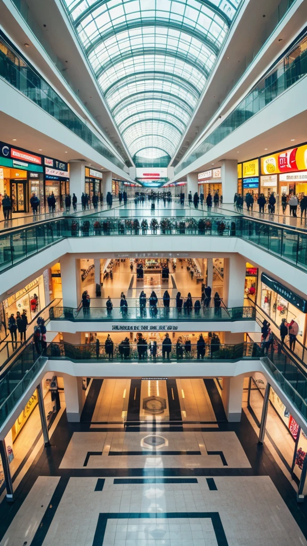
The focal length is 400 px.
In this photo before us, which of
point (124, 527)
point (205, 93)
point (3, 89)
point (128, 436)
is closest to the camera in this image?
point (3, 89)

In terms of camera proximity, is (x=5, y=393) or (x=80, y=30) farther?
(x=80, y=30)

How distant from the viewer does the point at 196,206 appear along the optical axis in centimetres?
2730

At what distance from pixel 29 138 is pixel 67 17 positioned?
7.52 metres

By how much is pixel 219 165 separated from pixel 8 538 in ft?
76.4

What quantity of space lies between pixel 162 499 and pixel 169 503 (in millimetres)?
264

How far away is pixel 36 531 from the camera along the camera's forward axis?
38.1ft

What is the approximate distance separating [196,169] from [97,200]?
29.2 feet

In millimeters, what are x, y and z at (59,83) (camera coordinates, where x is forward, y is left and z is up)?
(21250, 5046, 10163)

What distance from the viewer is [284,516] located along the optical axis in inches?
482

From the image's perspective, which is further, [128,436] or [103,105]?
[103,105]

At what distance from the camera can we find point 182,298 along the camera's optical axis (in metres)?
18.5

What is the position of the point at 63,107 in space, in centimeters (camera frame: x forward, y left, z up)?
(1681, 383, 702)

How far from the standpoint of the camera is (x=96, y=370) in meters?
16.3

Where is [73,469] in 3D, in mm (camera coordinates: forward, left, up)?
(14711, 2959, -7293)

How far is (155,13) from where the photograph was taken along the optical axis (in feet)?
89.8

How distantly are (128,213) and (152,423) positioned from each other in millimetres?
10443

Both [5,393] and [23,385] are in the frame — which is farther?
[23,385]

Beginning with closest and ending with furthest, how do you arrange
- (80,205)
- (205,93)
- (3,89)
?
(3,89), (80,205), (205,93)

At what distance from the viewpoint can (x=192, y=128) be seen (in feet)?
149

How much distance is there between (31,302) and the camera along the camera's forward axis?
18.7 metres

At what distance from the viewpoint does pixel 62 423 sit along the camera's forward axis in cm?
1819

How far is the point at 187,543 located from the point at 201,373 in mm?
6227
